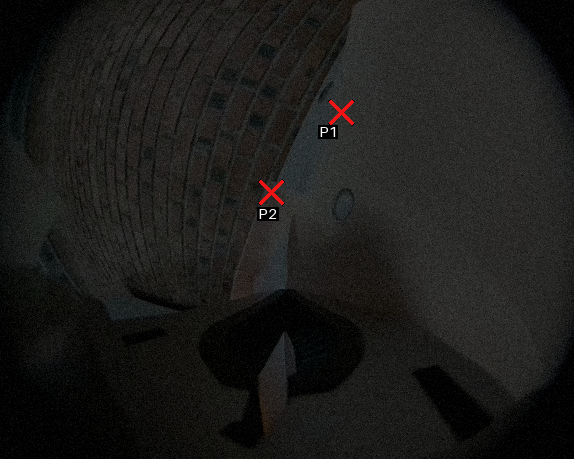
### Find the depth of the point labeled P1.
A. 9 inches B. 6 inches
B

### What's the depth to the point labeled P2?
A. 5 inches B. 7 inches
B

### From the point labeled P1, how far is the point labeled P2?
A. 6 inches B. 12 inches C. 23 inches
A

